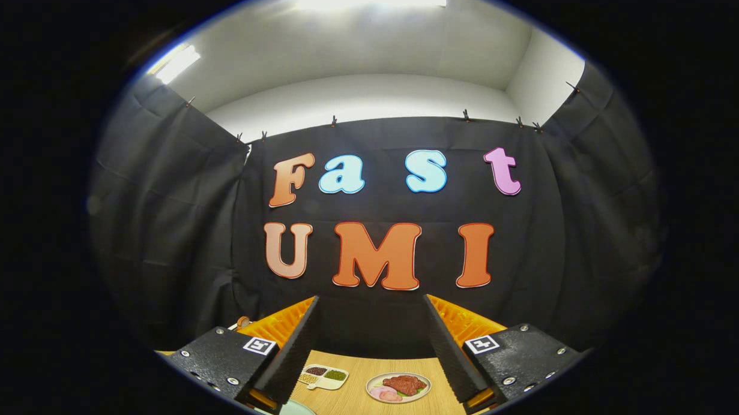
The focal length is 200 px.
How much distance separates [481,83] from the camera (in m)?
1.358

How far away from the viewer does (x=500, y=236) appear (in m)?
0.688

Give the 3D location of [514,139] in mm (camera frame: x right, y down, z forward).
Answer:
(777, -438, 790)

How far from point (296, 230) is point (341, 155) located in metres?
0.472

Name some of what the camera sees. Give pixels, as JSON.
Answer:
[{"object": "pale green plate", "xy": [296, 413]}, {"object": "wooden table", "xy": [350, 406]}]

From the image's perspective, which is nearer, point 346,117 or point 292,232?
point 292,232

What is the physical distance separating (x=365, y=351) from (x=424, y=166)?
0.996 metres

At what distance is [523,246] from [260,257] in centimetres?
127.3

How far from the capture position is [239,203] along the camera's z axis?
38.65 inches

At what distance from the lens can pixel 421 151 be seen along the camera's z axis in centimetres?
85.6

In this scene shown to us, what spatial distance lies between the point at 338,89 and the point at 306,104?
0.321m

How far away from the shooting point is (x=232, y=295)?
30.87 inches

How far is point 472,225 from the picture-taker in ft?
2.383

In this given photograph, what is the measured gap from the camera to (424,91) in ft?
4.406

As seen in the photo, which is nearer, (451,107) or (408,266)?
(408,266)

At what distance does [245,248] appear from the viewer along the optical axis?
2.965ft

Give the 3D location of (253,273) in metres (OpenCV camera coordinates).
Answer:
(-0.635, 0.402, 0.874)

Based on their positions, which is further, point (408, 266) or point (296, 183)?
point (296, 183)
